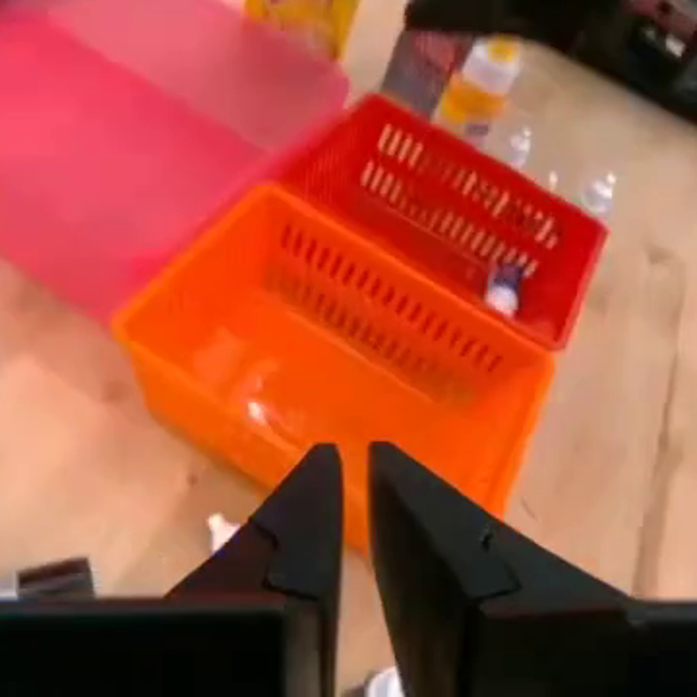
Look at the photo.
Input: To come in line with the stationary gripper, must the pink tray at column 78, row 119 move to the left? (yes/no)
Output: No.
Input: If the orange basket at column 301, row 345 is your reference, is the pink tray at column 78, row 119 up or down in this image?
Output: Up.
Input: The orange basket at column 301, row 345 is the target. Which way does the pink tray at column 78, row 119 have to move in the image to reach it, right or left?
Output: Right.
